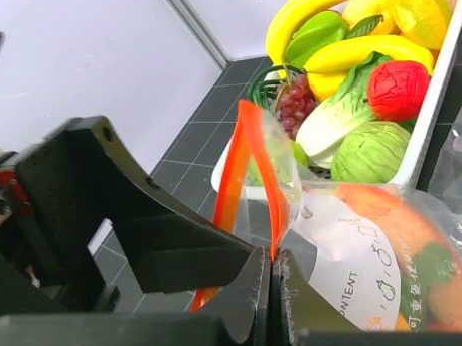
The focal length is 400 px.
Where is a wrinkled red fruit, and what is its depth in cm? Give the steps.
Position in the image: (397, 88)
Edge pixels: (398, 61), (398, 121)
Span in the image = 121 − 61 = 60 px
Physical span ≈ 6.1 cm
Distance from the camera = focal length × physical span / span in the image = 400 × 6.1 / 60 = 40.7 cm
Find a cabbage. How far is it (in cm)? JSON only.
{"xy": [368, 157], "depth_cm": 39.9}
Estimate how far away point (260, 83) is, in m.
0.539
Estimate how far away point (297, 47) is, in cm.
53.0
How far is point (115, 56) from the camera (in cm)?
79.4
